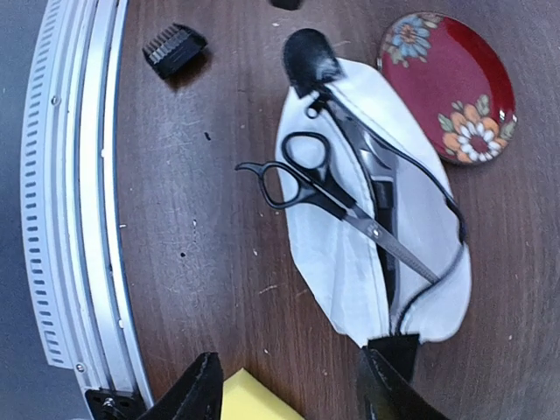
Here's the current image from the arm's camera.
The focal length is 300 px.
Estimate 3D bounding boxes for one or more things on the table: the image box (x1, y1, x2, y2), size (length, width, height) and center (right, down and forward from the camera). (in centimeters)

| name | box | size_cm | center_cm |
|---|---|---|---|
| white zippered pouch | [276, 60, 471, 346] | [15.6, 8.5, 11.0] | [4.7, -0.5, 18.4] |

